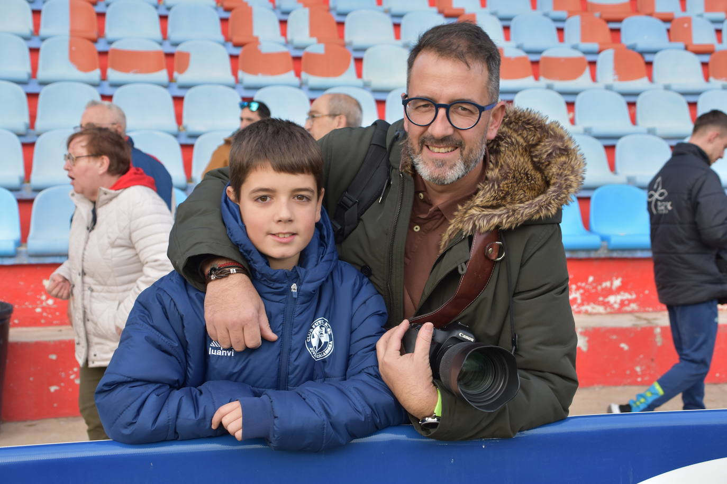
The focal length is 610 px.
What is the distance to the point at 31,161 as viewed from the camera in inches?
192

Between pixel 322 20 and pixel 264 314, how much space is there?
5.89m

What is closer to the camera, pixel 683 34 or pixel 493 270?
pixel 493 270

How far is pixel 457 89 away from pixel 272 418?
0.90 m

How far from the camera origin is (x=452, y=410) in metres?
1.21

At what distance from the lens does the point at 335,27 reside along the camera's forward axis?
6.64 meters

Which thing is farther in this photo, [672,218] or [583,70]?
[583,70]

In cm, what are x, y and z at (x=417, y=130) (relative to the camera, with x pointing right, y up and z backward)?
(14, 29, -158)

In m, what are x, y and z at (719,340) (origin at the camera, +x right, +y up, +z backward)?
(2.40, -0.66, -4.15)

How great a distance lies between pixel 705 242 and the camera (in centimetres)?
343

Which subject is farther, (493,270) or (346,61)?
(346,61)

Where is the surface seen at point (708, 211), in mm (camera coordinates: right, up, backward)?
(1880, 169, -3348)

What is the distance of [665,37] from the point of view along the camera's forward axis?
7.29 meters

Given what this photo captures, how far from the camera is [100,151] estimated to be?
2.56 m

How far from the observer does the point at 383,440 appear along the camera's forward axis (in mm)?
1229

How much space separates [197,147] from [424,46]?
3627 millimetres

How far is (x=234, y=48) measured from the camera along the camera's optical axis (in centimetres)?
635

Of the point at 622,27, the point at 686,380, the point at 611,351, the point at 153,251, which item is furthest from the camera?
the point at 622,27

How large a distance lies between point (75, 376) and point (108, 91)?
9.96 ft

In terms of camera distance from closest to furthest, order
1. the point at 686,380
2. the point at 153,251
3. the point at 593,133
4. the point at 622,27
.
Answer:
the point at 153,251, the point at 686,380, the point at 593,133, the point at 622,27

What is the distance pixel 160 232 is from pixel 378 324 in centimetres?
129

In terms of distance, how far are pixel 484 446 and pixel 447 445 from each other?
8cm

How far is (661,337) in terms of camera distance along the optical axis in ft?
13.8
